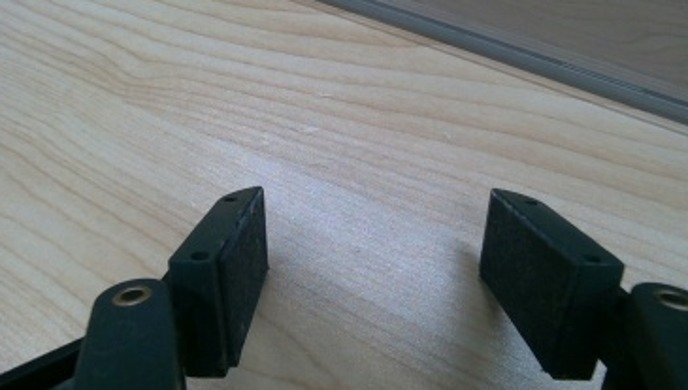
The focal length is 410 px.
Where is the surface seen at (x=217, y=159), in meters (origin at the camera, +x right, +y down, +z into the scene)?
(-0.038, -0.011, 0.123)

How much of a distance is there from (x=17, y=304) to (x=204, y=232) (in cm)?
7.0

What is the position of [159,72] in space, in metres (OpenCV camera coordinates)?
(-0.064, -0.042, 0.142)

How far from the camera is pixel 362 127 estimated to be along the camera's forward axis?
130mm

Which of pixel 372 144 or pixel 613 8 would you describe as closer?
pixel 372 144

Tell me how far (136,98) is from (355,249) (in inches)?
3.53

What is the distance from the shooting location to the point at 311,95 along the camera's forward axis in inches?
5.39

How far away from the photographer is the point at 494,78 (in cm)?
14.1

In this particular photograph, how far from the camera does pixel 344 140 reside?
12.7 centimetres

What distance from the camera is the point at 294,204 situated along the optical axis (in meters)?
0.12

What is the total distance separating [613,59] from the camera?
144 millimetres

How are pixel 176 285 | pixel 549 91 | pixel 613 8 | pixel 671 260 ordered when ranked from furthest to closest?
pixel 613 8 > pixel 549 91 > pixel 671 260 > pixel 176 285

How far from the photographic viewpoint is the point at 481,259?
0.343 ft

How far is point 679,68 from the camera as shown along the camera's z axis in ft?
0.47

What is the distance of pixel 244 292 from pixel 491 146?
0.09 meters

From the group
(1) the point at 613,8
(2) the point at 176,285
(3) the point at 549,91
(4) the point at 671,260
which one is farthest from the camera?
(1) the point at 613,8

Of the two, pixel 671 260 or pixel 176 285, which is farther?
pixel 671 260

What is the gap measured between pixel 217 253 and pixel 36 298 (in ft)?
0.24

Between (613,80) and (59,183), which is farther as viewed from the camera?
(613,80)

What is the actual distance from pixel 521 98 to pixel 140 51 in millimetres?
134

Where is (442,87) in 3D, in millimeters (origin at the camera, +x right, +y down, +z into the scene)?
(33, -36, 139)

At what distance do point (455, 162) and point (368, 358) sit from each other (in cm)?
6.2

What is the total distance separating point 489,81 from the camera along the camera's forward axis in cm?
14.1
